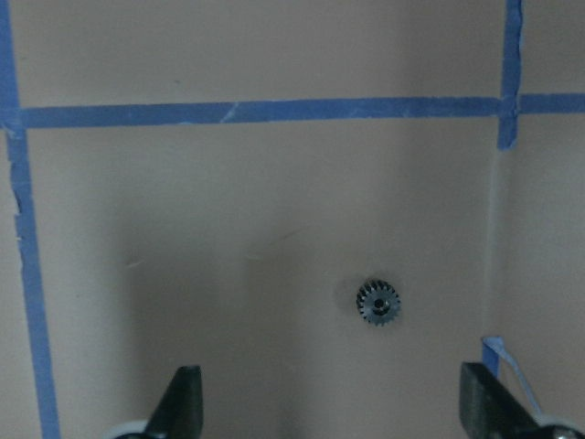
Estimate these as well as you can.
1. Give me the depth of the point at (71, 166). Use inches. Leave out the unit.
8.2
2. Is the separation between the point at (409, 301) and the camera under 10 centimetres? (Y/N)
N
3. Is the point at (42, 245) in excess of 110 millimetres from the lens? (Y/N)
Y
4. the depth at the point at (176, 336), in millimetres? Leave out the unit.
225
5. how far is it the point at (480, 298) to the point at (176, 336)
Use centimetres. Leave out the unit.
16.4
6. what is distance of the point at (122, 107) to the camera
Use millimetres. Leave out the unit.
205
